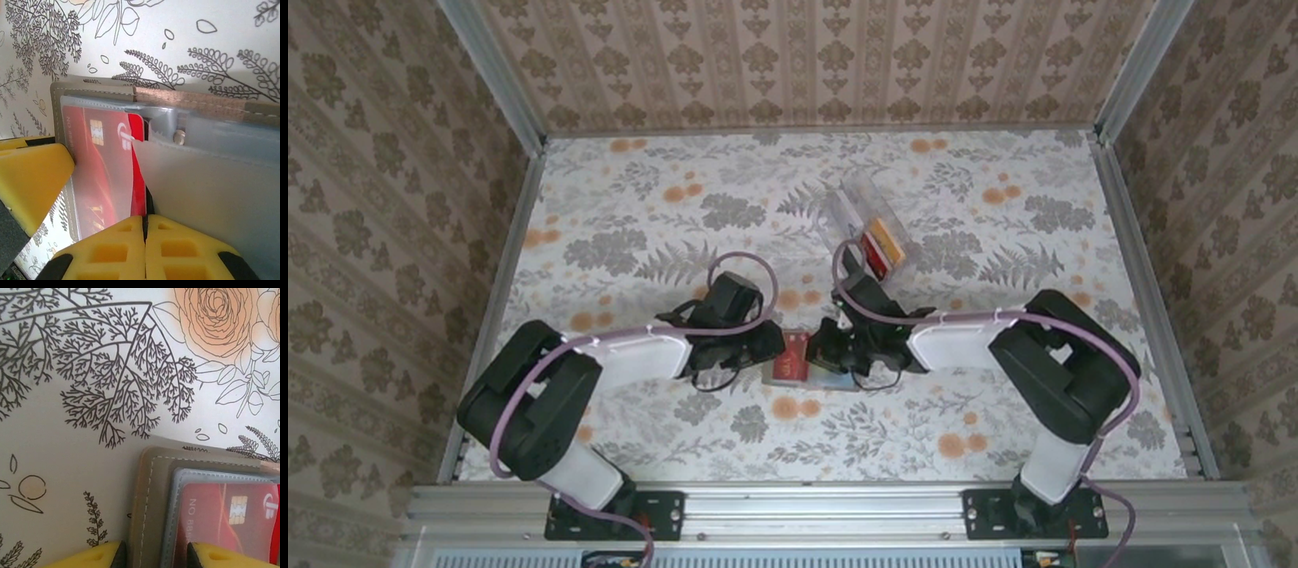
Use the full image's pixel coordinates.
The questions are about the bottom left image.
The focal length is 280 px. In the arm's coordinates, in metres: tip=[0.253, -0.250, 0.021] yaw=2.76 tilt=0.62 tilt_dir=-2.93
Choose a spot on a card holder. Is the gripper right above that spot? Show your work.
Card holder: pixel (148, 517)
Going straight down, the gripper lands at: (157, 554)
Gap right in the picture ≈ -0.004 m
Gap up in the picture ≈ 0.015 m
Picture right, in the arm's axes = (cos(yaw), sin(yaw)) = (cos(2.76), sin(2.76)) = (-0.928, 0.372)
Picture up, in the arm's axes = (-sin(yaw), cos(yaw)) = (-0.372, -0.928)
Move = gap right × picture right + gap up × picture up = -0.004 × (-0.928, 0.372) + 0.015 × (-0.372, -0.928) = (-0.002, -0.015) m
Target = tip + move = (0.253, -0.250) + (-0.002, -0.015) = (0.251, -0.265) m
Length of the move = √((-0.002)² + (-0.015)²) = 0.015 m
Lined up (within 0.02 m)? 0.015 < 0.02, so yes
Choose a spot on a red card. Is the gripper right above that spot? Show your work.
Red card: pixel (227, 517)
Going straight down, the gripper lands at: (157, 554)
Gap right in the picture ≈ 0.029 m
Gap up in the picture ≈ 0.009 m
Picture right, in the arm's axes = (cos(yaw), sin(yaw)) = (cos(2.76), sin(2.76)) = (-0.928, 0.372)
Picture up, in the arm's axes = (-sin(yaw), cos(yaw)) = (-0.372, -0.928)
Move = gap right × picture right + gap up × picture up = 0.029 × (-0.928, 0.372) + 0.009 × (-0.372, -0.928) = (-0.030, 0.002) m
Target = tip + move = (0.253, -0.250) + (-0.030, 0.002) = (0.223, -0.248) m
Length of the move = √((-0.030)² + 0.002²) = 0.030 m
Lined up (within 0.02 m)? 0.030 ≥ 0.02, so no
